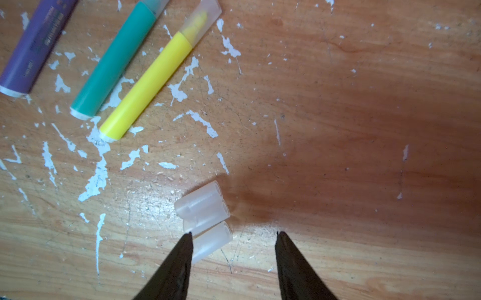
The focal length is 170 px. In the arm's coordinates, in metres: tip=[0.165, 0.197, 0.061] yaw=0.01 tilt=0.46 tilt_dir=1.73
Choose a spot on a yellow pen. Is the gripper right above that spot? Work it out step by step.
Yellow pen: pixel (208, 10)
Where the gripper would land: (237, 208)
Offset right in the picture ≈ -0.021 m
Offset up in the picture ≈ 0.145 m
Picture right, in the arm's axes = (cos(yaw), sin(yaw)) = (cos(0.01), sin(0.01)) = (1.000, 0.010)
Picture up, in the arm's axes = (-sin(yaw), cos(yaw)) = (-0.010, 1.000)
Move = offset right × picture right + offset up × picture up = -0.021 × (1.000, 0.010) + 0.145 × (-0.010, 1.000) = (-0.022, 0.145) m
Target = tip + move = (0.165, 0.197) + (-0.022, 0.145) = (0.143, 0.342) m
Distance to move = √((-0.022)² + 0.145²) = 0.147 m
Lined up (within 0.02 m)? 0.147 ≥ 0.02, so no
